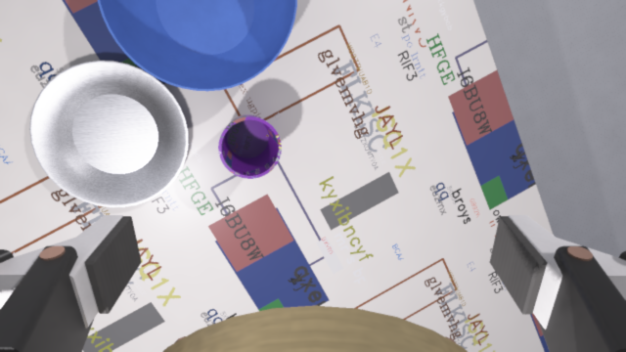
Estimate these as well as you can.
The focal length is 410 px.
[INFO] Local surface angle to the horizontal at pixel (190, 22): 0 degrees
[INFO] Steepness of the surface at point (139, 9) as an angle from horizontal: 51 degrees
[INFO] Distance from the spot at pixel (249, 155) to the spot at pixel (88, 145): 18.4 centimetres
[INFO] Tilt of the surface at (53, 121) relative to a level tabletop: 29 degrees
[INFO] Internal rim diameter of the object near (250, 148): 5.8 centimetres
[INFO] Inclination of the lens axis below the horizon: 73 degrees
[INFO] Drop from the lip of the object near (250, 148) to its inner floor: 8.0 centimetres
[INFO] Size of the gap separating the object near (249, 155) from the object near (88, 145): 4.0 centimetres
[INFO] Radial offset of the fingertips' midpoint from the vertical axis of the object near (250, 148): 2.8 centimetres
